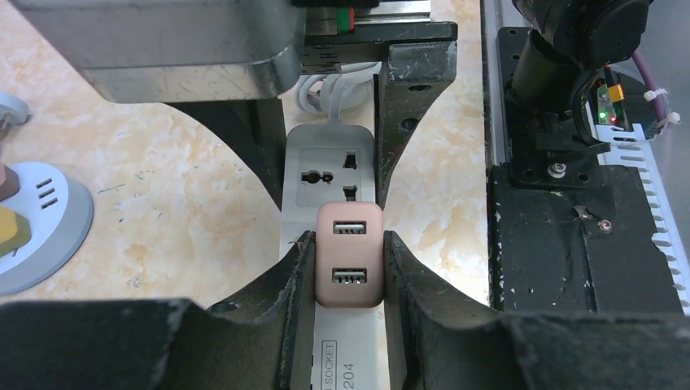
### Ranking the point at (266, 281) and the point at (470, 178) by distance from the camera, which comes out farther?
point at (470, 178)

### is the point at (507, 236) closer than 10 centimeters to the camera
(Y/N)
N

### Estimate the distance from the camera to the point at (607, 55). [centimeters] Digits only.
23.8

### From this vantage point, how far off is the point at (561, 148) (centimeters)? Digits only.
28.8

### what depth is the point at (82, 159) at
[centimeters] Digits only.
33.9

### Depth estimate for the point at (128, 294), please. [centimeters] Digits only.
26.7

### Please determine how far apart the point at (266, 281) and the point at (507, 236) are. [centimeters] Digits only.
22.6

